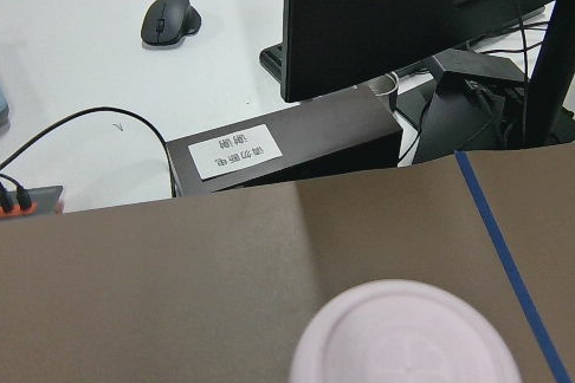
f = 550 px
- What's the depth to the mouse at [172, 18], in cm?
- 76.2 cm
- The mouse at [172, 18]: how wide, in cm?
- 8.2 cm
